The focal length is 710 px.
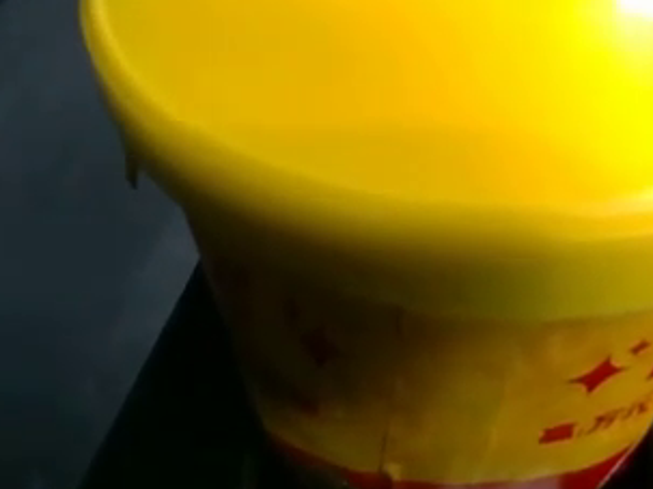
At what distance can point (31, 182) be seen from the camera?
328 mm

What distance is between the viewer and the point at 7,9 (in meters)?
0.421

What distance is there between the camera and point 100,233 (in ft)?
1.010

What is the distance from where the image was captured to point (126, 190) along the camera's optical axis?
0.322 m

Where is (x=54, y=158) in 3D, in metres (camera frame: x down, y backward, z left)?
(-0.041, -0.339, 0.127)

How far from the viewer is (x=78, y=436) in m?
0.253

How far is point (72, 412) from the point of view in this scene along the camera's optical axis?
25.9cm

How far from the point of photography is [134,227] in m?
0.310

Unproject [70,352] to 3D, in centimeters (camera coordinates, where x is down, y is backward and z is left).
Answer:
(4.0, -27.3, 9.6)

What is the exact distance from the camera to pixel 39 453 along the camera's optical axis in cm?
25.0

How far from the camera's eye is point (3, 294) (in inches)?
11.36
